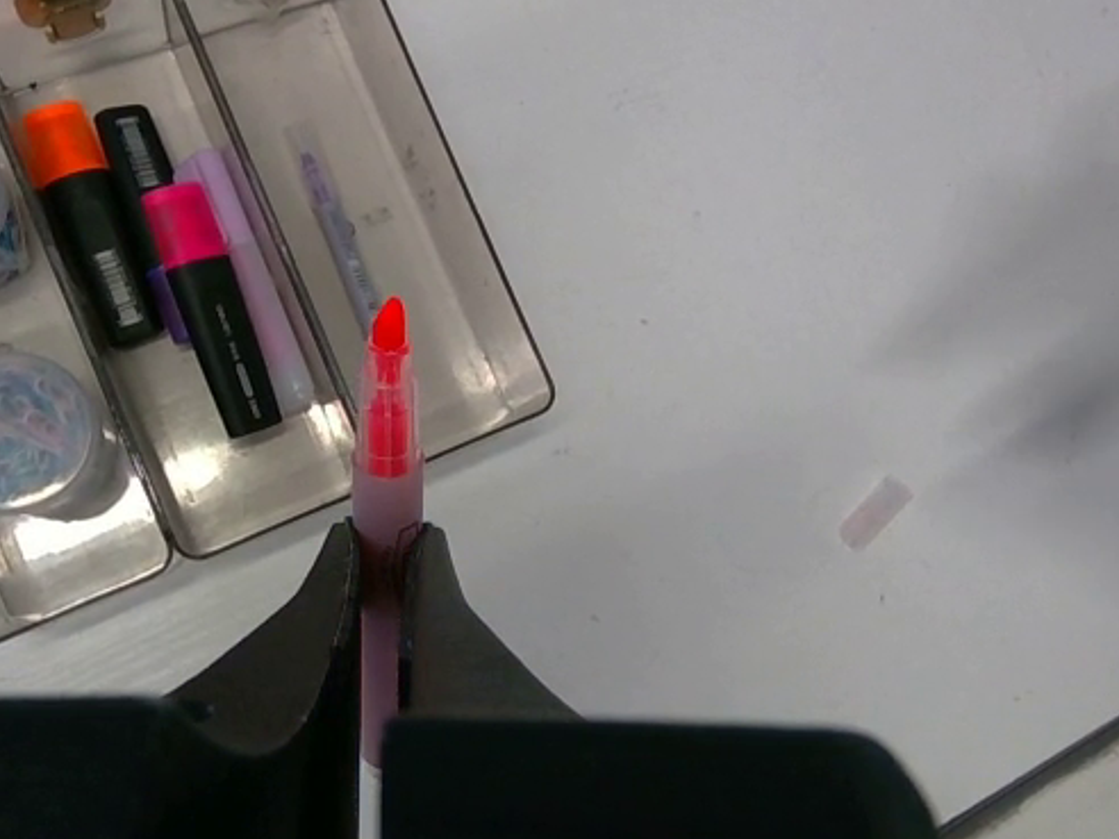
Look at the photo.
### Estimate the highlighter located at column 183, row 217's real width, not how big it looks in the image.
Around 2.5 centimeters

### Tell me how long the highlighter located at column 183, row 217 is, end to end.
Around 10.5 centimeters

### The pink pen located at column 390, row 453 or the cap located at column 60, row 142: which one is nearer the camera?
The pink pen

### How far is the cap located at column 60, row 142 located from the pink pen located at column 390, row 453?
Around 30.9 centimeters

